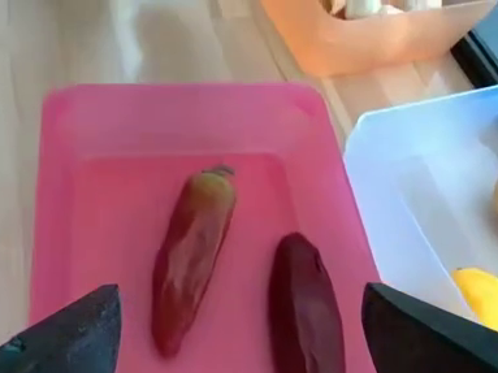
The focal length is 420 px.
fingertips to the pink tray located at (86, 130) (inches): 9.0
